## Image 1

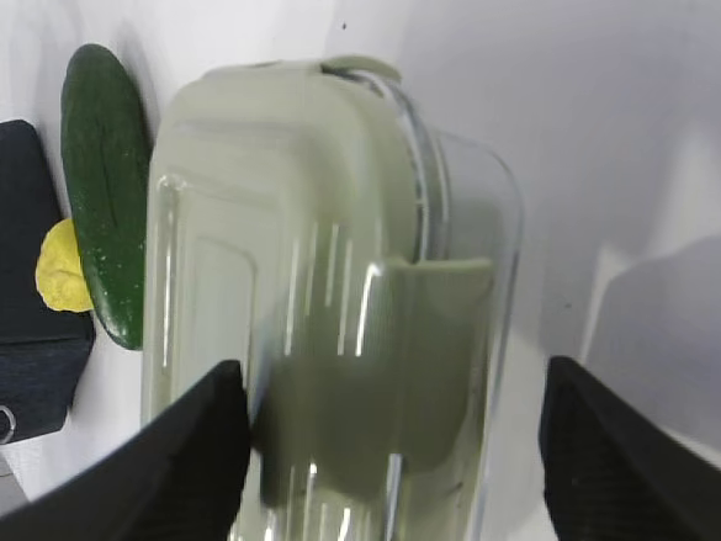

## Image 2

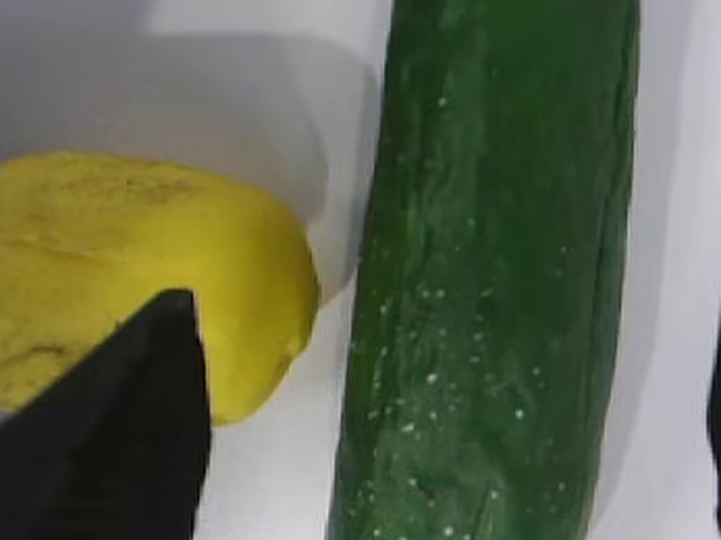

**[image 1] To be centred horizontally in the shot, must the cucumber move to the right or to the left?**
right

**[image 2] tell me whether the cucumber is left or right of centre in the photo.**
right

